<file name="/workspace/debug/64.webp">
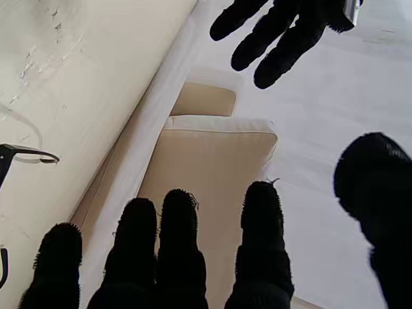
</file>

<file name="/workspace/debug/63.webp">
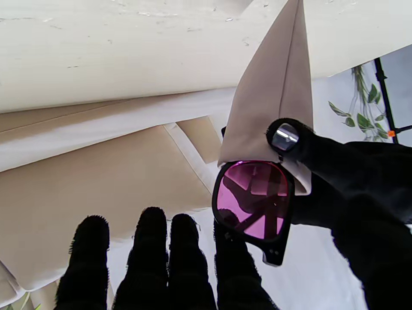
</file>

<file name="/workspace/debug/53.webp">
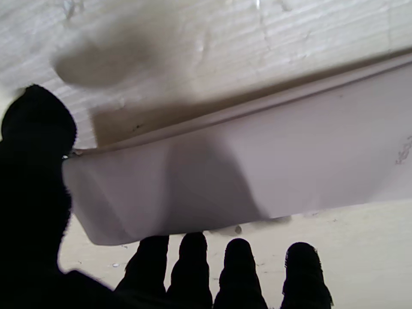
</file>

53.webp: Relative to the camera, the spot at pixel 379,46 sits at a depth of 8.5 cm.
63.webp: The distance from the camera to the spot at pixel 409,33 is 53.9 cm.
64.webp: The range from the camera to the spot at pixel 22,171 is 25.4 cm.
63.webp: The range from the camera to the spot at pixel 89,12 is 20.6 cm.
